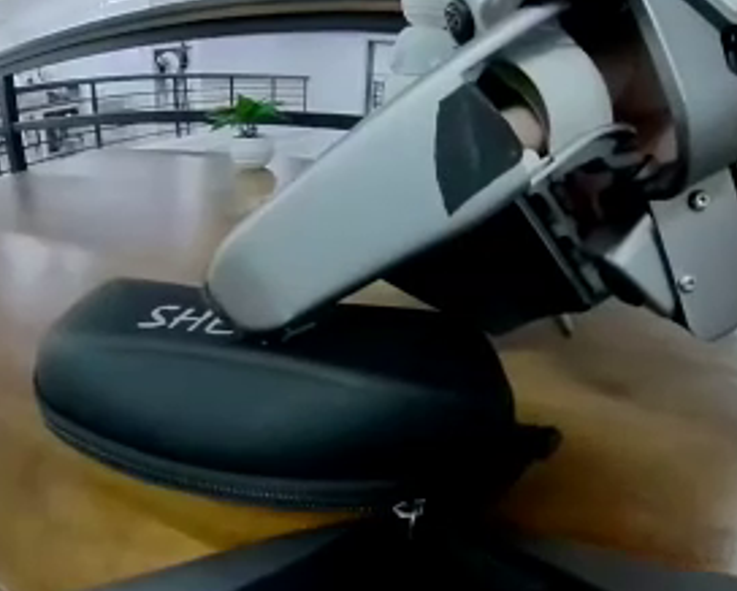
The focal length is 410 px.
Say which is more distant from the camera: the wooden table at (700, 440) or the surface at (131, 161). the surface at (131, 161)
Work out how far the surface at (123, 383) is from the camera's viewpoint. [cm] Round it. 10 centimetres
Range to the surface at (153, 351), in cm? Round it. 10 centimetres
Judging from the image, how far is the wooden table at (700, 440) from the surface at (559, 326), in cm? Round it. 10 centimetres
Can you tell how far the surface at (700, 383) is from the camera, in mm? 175 millimetres
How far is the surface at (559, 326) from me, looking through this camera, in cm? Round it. 22 centimetres
